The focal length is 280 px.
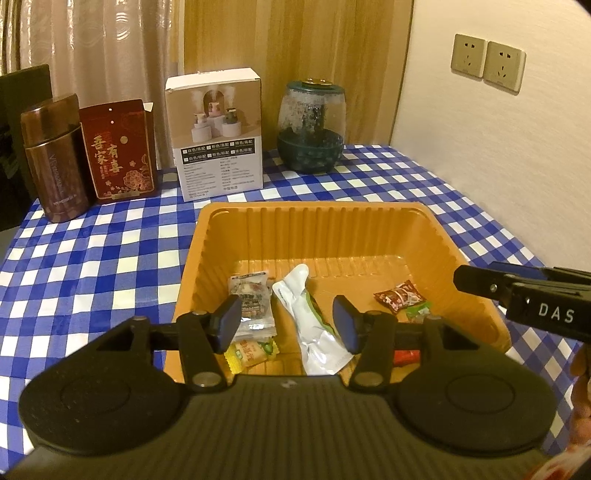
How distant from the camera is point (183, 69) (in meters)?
0.402

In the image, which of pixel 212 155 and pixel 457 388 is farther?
pixel 212 155

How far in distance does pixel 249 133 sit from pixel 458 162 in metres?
0.435

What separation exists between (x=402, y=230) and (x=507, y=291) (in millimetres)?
201

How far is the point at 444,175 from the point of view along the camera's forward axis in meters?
0.541

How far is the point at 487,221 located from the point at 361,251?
30.4cm

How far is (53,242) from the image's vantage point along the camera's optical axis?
0.998 feet

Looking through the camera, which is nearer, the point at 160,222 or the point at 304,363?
the point at 304,363

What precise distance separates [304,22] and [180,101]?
12.00 inches

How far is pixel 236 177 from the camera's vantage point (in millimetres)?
423

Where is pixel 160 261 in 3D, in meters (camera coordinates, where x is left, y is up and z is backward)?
(0.155, -0.034, -0.309)

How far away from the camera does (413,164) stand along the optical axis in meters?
0.590

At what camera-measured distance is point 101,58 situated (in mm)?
856

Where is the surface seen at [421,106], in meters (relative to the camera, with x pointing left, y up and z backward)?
(-0.315, 0.300, -0.550)

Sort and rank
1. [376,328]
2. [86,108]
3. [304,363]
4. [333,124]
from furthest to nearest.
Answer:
[333,124], [86,108], [304,363], [376,328]

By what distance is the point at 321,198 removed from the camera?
443 millimetres

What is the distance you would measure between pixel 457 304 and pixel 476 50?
49.1 cm

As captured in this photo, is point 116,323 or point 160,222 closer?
point 116,323

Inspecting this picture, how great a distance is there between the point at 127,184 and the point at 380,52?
1.929 ft

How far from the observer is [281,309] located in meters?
0.268

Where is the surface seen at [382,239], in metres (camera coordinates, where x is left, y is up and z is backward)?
(-0.116, -0.008, -0.328)

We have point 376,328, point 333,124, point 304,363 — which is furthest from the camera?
point 333,124

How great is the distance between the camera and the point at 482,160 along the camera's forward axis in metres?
0.436
